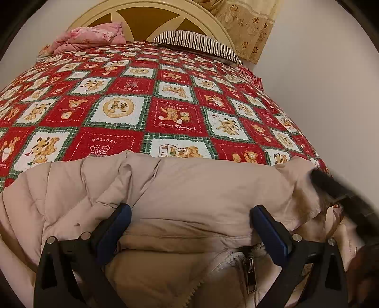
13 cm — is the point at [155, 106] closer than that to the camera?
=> No
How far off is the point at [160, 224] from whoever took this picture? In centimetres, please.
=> Depth: 8.2 cm.
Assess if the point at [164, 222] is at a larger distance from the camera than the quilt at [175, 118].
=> No
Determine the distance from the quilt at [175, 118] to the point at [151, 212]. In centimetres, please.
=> Close to 14.5 cm.
